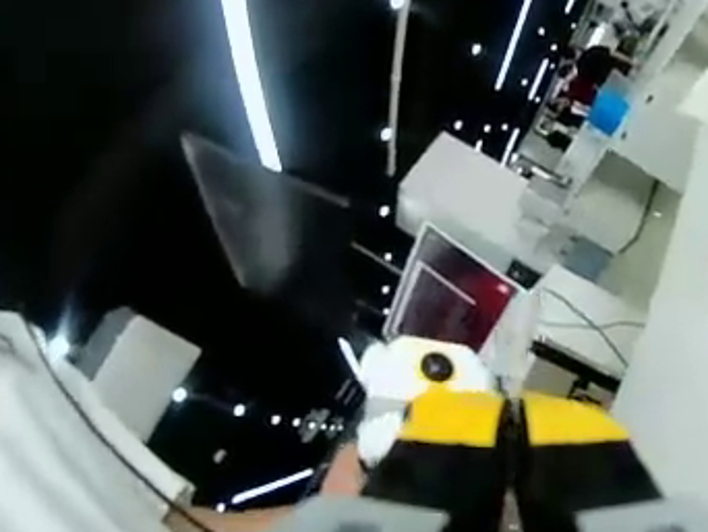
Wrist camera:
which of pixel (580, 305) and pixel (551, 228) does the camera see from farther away Pixel (551, 228) is the farther one.
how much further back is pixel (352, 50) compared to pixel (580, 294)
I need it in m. Pixel (352, 50) is farther by 1.14 meters.
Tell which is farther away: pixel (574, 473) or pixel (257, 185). Pixel (257, 185) is farther.
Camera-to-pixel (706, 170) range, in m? The camera is 0.60 meters from pixel (706, 170).
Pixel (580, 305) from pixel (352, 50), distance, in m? Best guess: 2.52 meters.
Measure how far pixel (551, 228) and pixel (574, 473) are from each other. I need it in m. Straight line: 4.59 meters.
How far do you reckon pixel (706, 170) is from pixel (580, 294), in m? Around 1.51 meters, point to point.
